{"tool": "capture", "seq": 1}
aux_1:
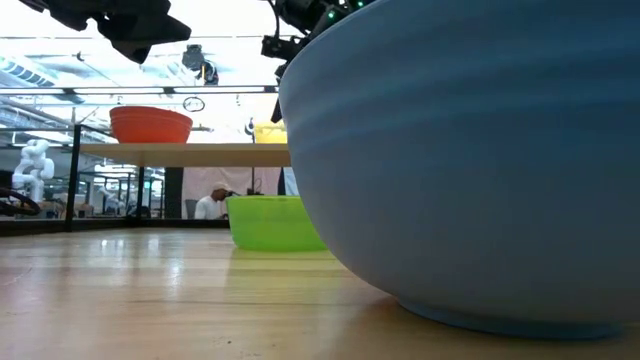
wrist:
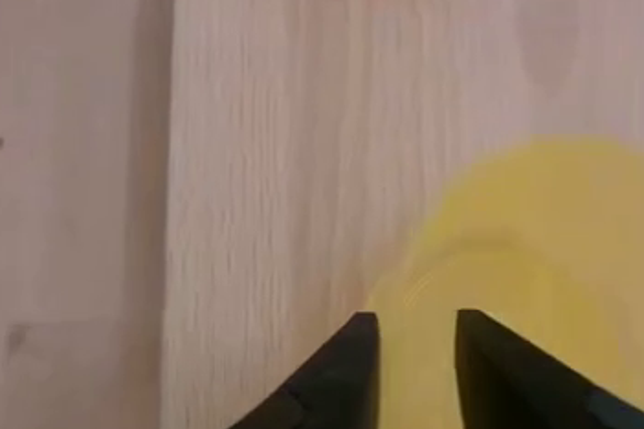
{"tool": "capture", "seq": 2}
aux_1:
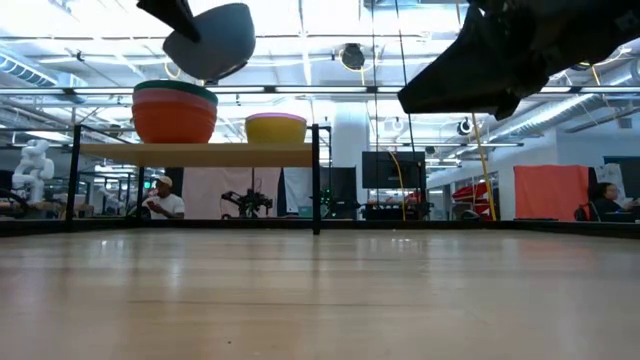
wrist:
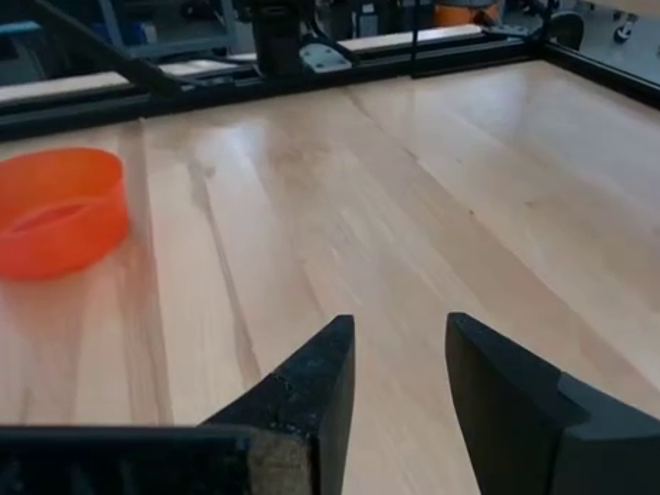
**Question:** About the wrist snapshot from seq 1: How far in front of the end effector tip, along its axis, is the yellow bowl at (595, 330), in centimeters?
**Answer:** 5.3

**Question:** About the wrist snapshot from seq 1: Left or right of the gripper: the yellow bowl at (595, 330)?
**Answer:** right

